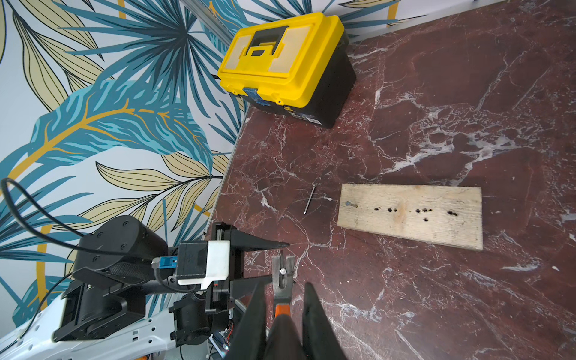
the pale wooden board width (real) (inches)	3.1
depth of the pale wooden board (inches)	11.4
